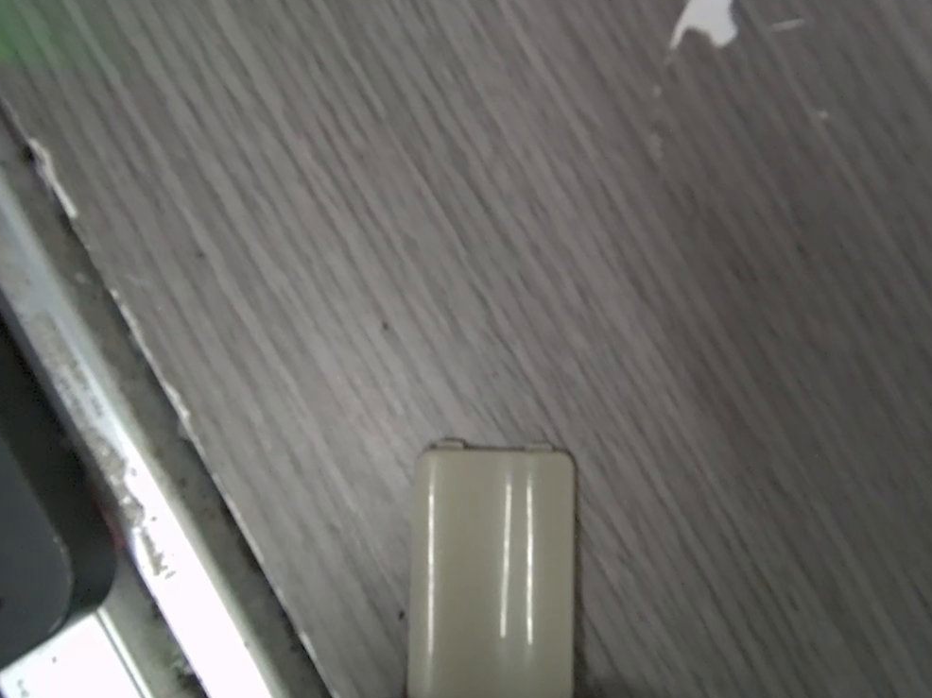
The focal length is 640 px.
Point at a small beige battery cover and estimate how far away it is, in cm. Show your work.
Location: (494, 499)
Edges: (409, 676), (573, 682)
Size in pixels = sqrt((573 - 409)^2 + (682 - 676)^2) = 164 px
Physical size: about 2.3 cm
Depth = focal length * physical size / size in pixels = 640 * 2.3 / 164 = 9.0 cm
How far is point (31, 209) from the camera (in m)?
0.101
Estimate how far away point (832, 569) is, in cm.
9.5
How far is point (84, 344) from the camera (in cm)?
10.0
